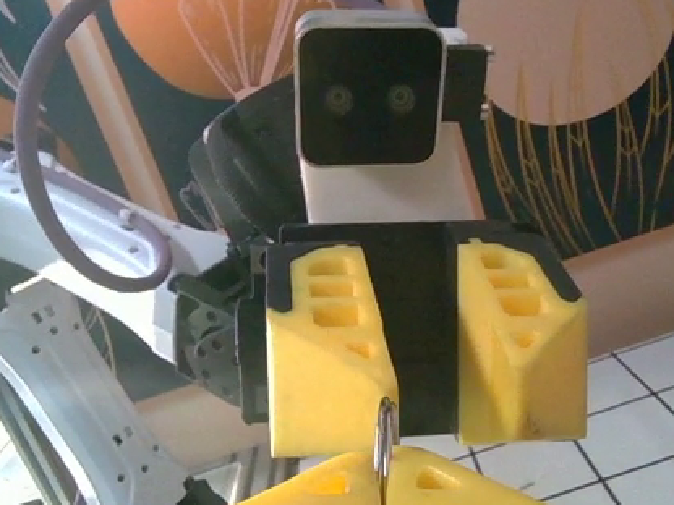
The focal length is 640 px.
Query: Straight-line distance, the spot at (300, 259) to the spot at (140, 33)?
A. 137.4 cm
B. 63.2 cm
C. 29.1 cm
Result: B.
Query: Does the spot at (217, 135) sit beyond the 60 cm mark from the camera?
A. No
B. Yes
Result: A.
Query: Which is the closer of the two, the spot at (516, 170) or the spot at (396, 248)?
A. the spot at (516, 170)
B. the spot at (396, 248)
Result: B.
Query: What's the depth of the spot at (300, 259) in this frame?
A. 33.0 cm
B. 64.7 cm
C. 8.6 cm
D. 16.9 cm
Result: D.
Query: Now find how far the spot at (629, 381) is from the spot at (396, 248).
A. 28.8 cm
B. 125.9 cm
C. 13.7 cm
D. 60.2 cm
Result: D.
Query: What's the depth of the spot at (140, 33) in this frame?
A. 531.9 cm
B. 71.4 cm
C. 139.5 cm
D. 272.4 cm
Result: B.
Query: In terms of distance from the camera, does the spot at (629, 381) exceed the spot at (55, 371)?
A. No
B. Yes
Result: B.
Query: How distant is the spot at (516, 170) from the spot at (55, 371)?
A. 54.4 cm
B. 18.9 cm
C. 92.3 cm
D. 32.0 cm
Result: A.
